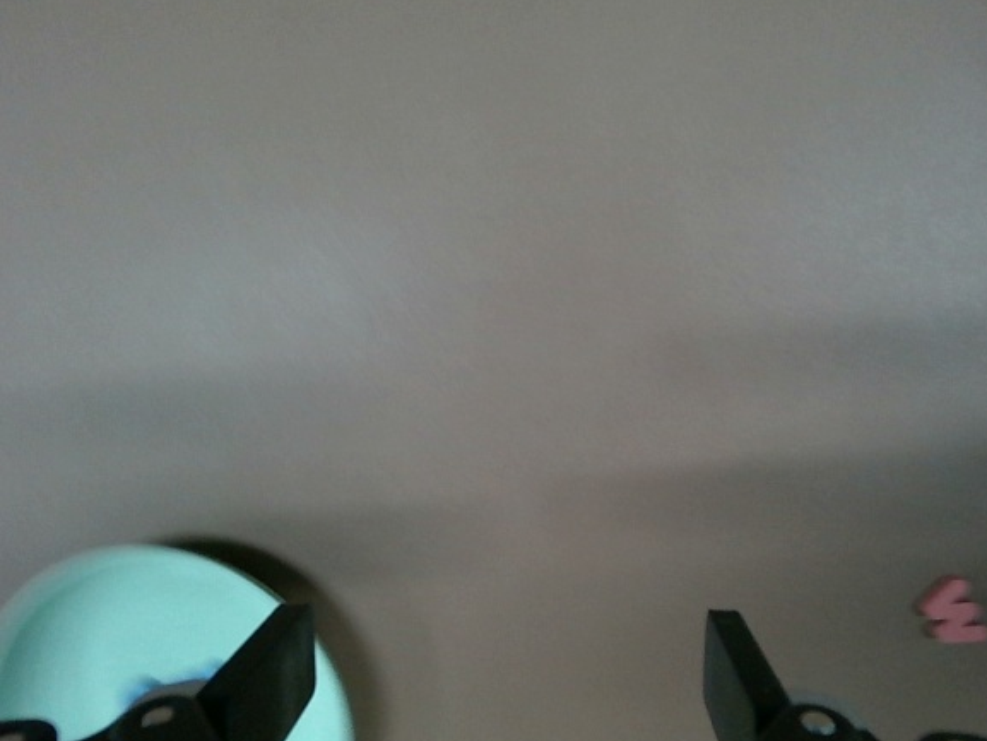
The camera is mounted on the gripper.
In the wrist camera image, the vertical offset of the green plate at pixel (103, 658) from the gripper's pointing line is 105mm down.
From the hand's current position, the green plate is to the left.
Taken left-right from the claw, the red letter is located 219mm to the right.
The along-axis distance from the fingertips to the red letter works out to 172mm.
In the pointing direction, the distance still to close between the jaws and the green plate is 196mm.
